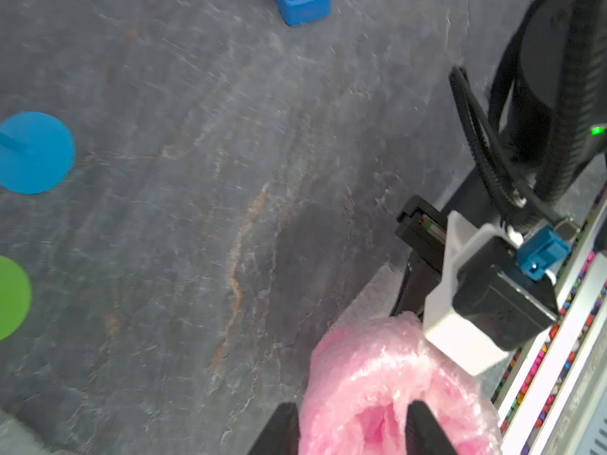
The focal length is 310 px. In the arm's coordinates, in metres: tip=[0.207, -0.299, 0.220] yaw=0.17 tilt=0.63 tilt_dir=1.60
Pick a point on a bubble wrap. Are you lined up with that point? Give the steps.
Bubble wrap: at (377, 367)
Going straight down, the gripper lands at: (338, 387)
Error right in the image ≈ 0.016 m
Error up in the image ≈ 0.008 m
Image right, in the arm's axes = (cos(yaw), sin(yaw)) = (cos(0.17), sin(0.17)) = (0.986, 0.169)
Image up, in the arm's axes = (-sin(yaw), cos(yaw)) = (-0.169, 0.986)
Move = error right · image right + error up · image up = 0.016 · (0.986, 0.169) + 0.008 · (-0.169, 0.986) = (0.014, 0.011) m
Goal = tip + move = (0.207, -0.299) + (0.014, 0.011) = (0.221, -0.288) m
Distance to move = √(0.014² + 0.011²) = 0.018 m
Lined up (within 0.02 m)? 0.018 < 0.02, so yes
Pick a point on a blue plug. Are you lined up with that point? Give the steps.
Blue plug: at (544, 249)
Going straight down, the gripper lands at: (338, 387)
Error right in the image ≈ 0.078 m
Error up in the image ≈ 0.052 m
Image right, in the arm's axes = (cos(yaw), sin(yaw)) = (cos(0.17), sin(0.17)) = (0.986, 0.169)
Image up, in the arm's axes = (-sin(yaw), cos(yaw)) = (-0.169, 0.986)
Move = error right · image right + error up · image up = 0.078 · (0.986, 0.169) + 0.052 · (-0.169, 0.986) = (0.068, 0.064) m
Goal = tip + move = (0.207, -0.299) + (0.068, 0.064) = (0.275, -0.235) m
Distance to move = √(0.068² + 0.064²) = 0.093 m
Lined up (within 0.02 m)? 0.093 ≥ 0.02, so no
